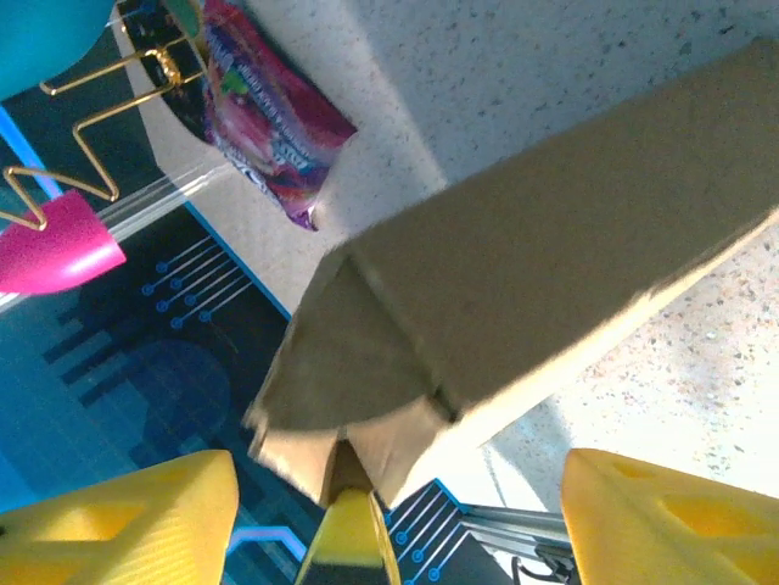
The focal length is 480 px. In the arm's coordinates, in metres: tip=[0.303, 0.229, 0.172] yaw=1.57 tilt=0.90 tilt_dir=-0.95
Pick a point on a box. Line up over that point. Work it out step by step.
Box: at (455, 313)
Spot straight below the gripper: (445, 427)
Offset right in the picture ≈ -0.012 m (measured in the arm's xy plane; from this camera angle, the point appears right of the landing spot)
Offset up in the picture ≈ 0.012 m
Picture right, in the arm's axes = (cos(yaw), sin(yaw)) = (cos(1.57), sin(1.57)) = (0.001, 1.000)
Picture up, in the arm's axes = (-sin(yaw), cos(yaw)) = (-1.000, 0.001)
Move = offset right * picture right + offset up * picture up = -0.012 * (0.001, 1.000) + 0.012 * (-1.000, 0.001) = (-0.012, -0.012) m
Target = tip + move = (0.303, 0.229) + (-0.012, -0.012) = (0.291, 0.217) m
Length of the move = sqrt((-0.012)^2 + (-0.012)^2) = 0.017 m
Lined up before the move (within 0.02 m)? 0.017 < 0.02, so yes
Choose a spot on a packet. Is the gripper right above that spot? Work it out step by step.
Packet: at (272, 122)
Spot straight below the gripper: (445, 427)
Offset right in the picture ≈ -0.242 m
Offset up in the picture ≈ -0.089 m (measured in the arm's xy plane; from this camera angle, the point appears above the landing spot)
Picture right, in the arm's axes = (cos(yaw), sin(yaw)) = (cos(1.57), sin(1.57)) = (0.001, 1.000)
Picture up, in the arm's axes = (-sin(yaw), cos(yaw)) = (-1.000, 0.001)
Move = offset right * picture right + offset up * picture up = -0.242 * (0.001, 1.000) + (-0.089) * (-1.000, 0.001) = (0.089, -0.242) m
Target = tip + move = (0.303, 0.229) + (0.089, -0.242) = (0.392, -0.013) m
Length of the move = sqrt(0.089^2 + (-0.242)^2) = 0.258 m
Lined up (within 0.02 m)? 0.258 >= 0.02, so no
